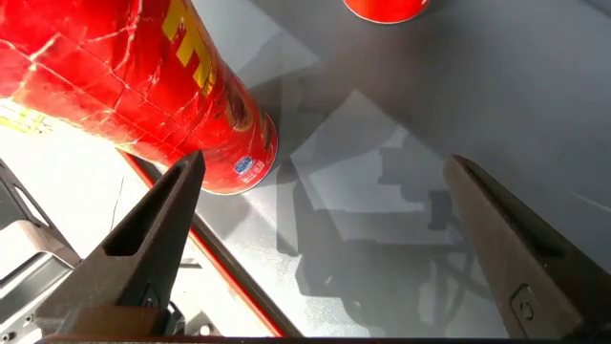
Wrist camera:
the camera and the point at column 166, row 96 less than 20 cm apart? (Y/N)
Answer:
Y
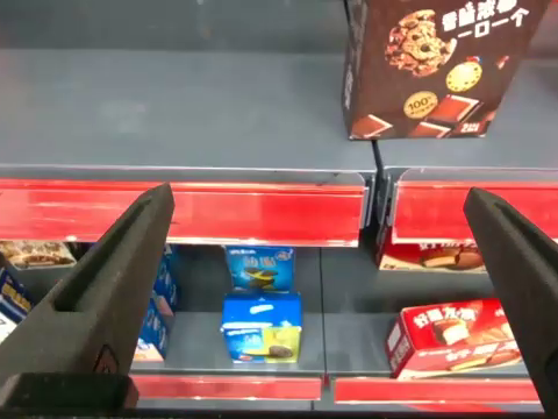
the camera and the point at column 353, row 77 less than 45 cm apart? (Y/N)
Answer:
Y
